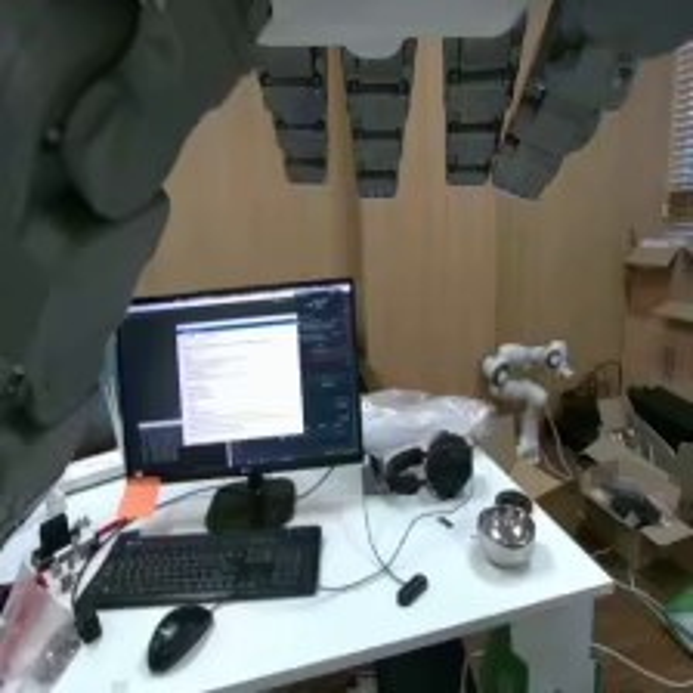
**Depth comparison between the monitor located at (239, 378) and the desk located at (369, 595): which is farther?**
monitor

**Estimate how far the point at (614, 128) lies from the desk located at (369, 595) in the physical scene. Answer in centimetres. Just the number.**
329.0

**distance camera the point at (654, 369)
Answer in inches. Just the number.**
115.2

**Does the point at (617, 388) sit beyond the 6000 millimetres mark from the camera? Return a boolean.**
False

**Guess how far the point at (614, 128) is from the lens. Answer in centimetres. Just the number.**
302.0

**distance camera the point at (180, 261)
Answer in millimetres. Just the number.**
2621

